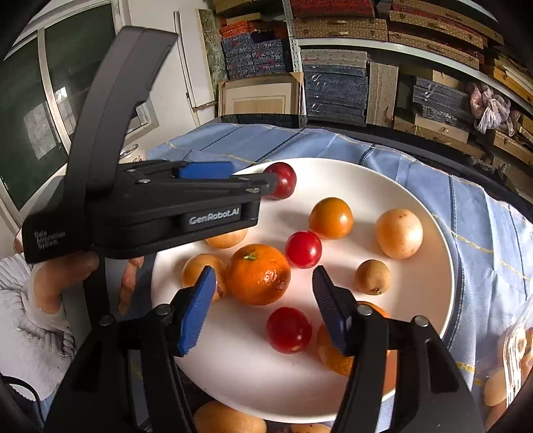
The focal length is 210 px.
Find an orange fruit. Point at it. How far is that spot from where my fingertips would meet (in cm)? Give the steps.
Where the fingertips would meet: pixel (265, 275), depth ≈ 12.9 cm
Orange fruit: pixel (258, 271), depth ≈ 13.0 cm
Ahead = object depth - fingertip depth = 13.0 - 12.9 = 0.1 cm
Right of the fingertips ≈ -0.4 cm
Down from the fingertips ≈ -0.3 cm
Distance = √(ahead² + right² + down²) = √(0.1² + (-0.4)² + (-0.3)²) = 0.5 cm
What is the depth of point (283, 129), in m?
0.439
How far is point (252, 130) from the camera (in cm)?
45.9
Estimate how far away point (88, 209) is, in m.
0.057
